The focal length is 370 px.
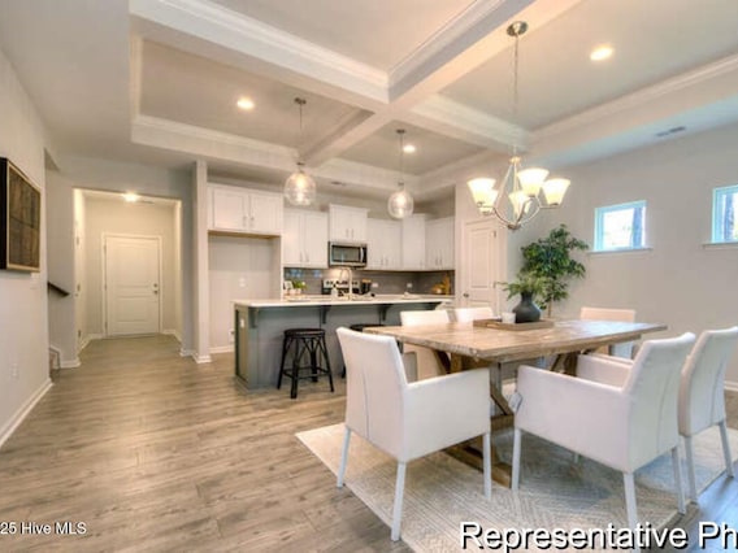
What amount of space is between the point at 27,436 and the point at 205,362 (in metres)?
2.39

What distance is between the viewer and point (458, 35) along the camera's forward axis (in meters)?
2.70

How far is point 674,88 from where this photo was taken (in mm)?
3390

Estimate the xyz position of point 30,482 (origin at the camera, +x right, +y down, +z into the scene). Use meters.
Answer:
(-1.90, 1.16, 2.16)

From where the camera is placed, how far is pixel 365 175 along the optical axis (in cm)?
610

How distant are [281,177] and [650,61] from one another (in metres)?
4.61

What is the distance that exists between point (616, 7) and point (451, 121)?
1757 mm

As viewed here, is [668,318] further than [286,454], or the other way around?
[668,318]

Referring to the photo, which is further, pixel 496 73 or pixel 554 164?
pixel 554 164

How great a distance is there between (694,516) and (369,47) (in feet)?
11.9

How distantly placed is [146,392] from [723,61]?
613cm

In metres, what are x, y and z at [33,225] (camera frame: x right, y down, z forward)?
(-2.91, -0.45, 3.34)

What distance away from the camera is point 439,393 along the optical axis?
1.77 meters

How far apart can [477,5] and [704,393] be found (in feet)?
9.08

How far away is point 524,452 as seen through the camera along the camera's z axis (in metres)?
2.43

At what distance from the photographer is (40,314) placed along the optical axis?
3.84m

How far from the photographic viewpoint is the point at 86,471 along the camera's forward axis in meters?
2.27

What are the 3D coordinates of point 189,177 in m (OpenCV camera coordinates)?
(-2.65, -1.47, 5.58)

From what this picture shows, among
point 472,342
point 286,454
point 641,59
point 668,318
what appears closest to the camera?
point 472,342

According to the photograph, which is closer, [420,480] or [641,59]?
[420,480]

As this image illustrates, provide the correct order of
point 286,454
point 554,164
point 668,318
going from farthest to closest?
point 554,164 > point 668,318 > point 286,454

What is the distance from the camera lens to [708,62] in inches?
122

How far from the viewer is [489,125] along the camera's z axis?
4.34 metres
